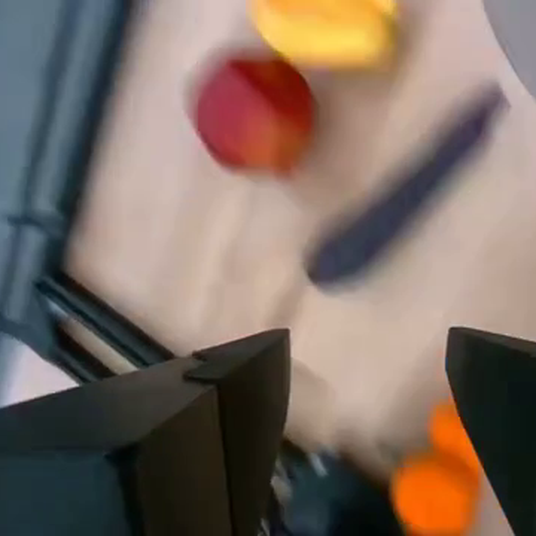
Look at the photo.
The physical width of the red apple comes out to 8cm.
The distance from the camera to the red apple is 32cm.
